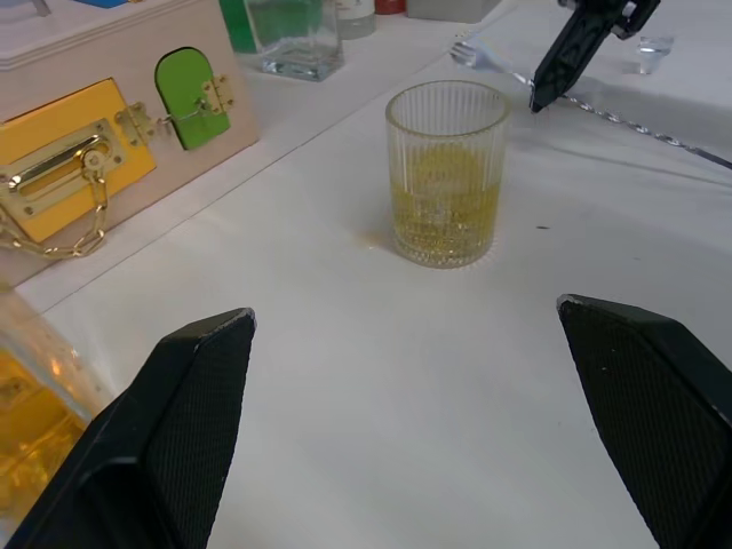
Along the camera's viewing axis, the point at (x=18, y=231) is 29.8 cm out.
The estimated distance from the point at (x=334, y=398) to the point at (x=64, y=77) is 26.9 cm.
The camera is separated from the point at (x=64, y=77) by 28.8 cm.
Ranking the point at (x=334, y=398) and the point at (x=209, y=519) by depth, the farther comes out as the point at (x=334, y=398).
